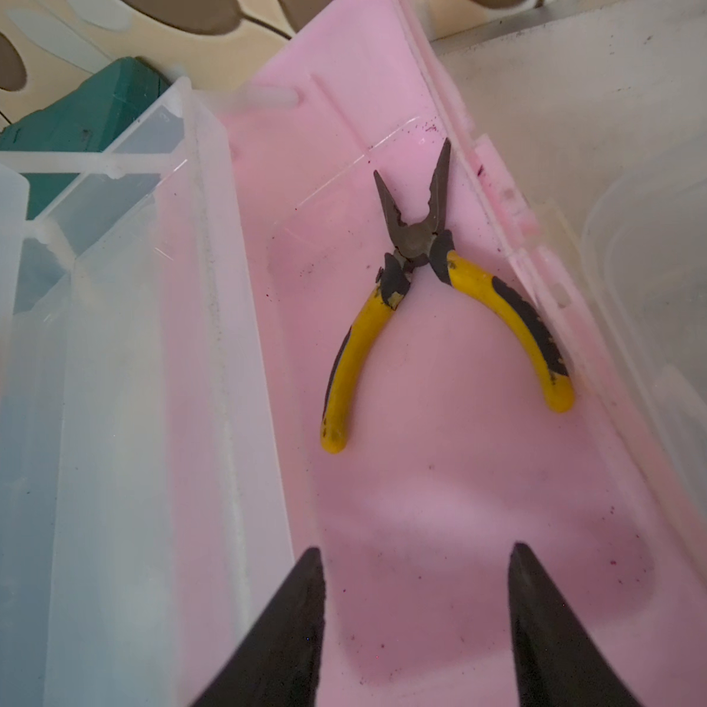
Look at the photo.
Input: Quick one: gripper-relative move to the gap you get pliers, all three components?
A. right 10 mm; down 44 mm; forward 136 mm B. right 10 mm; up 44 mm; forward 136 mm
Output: B
